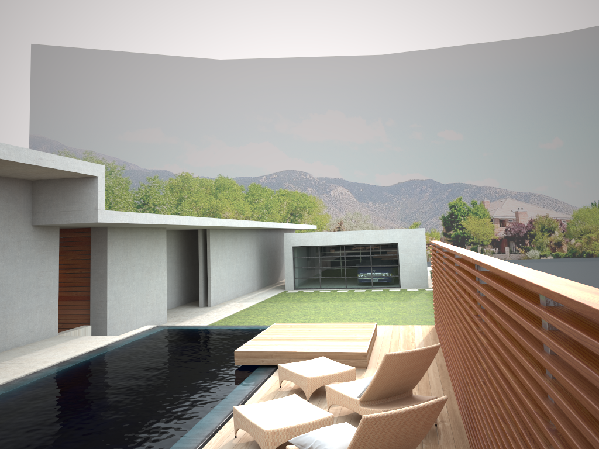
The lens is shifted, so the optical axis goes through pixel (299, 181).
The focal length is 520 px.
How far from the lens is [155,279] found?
15.5 meters

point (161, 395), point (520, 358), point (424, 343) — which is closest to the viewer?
point (520, 358)

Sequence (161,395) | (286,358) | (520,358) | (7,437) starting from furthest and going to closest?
(286,358) > (161,395) > (7,437) > (520,358)

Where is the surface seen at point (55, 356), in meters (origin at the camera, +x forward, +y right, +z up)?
(9.05, -4.26, -3.07)

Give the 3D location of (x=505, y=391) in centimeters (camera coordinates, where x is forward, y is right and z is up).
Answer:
(264, 105, -107)

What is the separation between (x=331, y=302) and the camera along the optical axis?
1995cm

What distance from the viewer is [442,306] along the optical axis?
791 centimetres

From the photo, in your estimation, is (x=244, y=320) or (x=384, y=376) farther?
(x=244, y=320)

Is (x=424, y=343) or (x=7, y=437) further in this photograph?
(x=424, y=343)

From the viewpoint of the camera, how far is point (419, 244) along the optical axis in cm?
2419

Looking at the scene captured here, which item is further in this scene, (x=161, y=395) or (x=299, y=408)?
(x=161, y=395)

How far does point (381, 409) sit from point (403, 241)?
1993cm

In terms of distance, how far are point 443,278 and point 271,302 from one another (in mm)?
14440

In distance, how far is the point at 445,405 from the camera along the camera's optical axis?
5772 mm

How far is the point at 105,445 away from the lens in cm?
499

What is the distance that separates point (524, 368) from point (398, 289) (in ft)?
72.5

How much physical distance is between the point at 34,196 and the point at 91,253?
120 inches

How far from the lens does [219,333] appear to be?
35.0ft

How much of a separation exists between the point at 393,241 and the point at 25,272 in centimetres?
1729

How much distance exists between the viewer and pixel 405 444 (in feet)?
11.8

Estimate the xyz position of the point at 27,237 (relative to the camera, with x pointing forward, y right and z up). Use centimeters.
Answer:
(1040, -548, -114)

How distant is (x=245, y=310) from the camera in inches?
732

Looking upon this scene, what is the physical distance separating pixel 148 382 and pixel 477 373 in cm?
501
